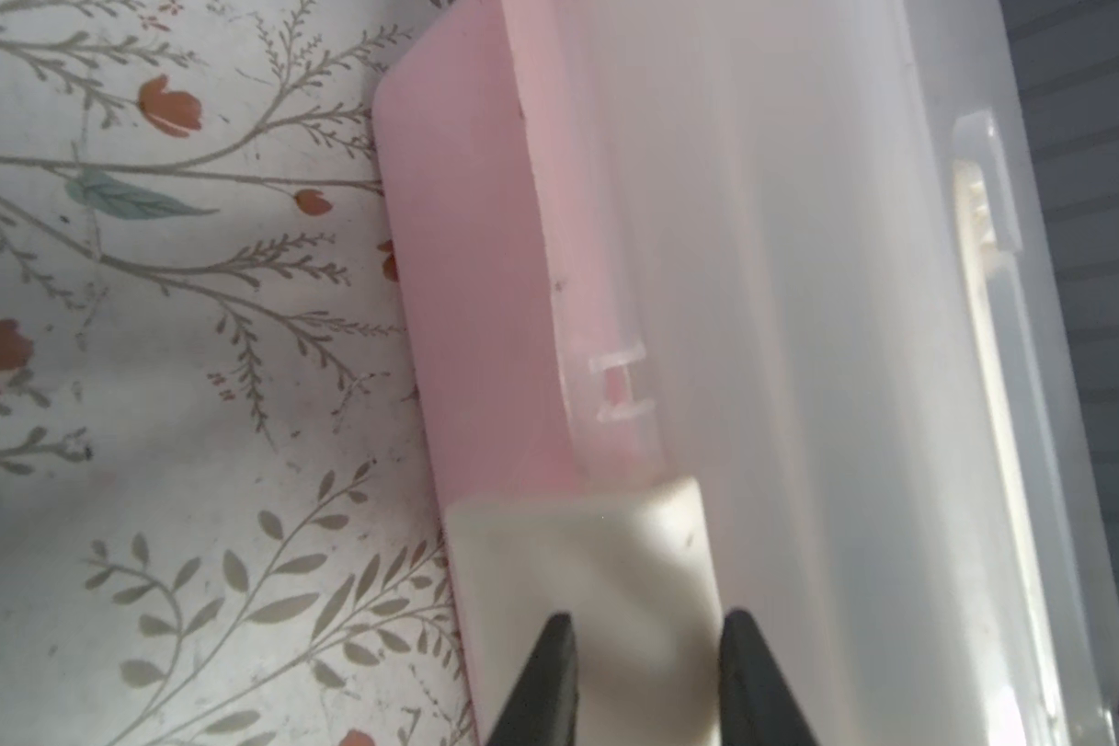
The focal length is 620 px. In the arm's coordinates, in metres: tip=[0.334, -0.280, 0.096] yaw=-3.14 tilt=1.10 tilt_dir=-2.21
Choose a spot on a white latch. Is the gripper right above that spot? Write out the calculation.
White latch: at (603, 555)
Going straight down, the gripper lands at: (632, 652)
Error right in the picture ~ -0.003 m
Error up in the picture ~ 0.013 m
Picture right, in the arm's axes = (cos(yaw), sin(yaw)) = (cos(-3.14), sin(-3.14)) = (-1.000, -0.002)
Picture up, in the arm's axes = (-sin(yaw), cos(yaw)) = (0.002, -1.000)
Move = error right * picture right + error up * picture up = -0.003 * (-1.000, -0.002) + 0.013 * (0.002, -1.000) = (0.003, -0.013) m
New position = tip + move = (0.334, -0.280) + (0.003, -0.013) = (0.337, -0.293) m
Length of the move = sqrt(0.003**2 + (-0.013)**2) = 0.013 m
Lined up (within 0.02 m)? 0.013 < 0.02, so yes
